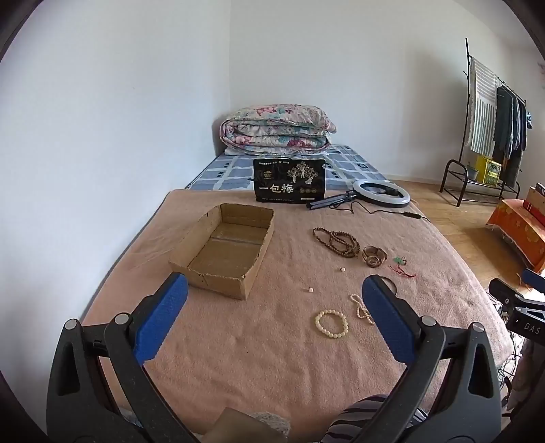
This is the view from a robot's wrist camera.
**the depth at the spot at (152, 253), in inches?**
18.5 in

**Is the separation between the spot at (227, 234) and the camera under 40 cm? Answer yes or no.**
No

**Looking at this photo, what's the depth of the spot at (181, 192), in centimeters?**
75.5 cm

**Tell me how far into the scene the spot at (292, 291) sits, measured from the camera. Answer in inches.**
15.7 in

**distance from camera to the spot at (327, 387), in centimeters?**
22.9 cm

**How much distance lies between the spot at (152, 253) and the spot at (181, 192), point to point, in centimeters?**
34.2 cm

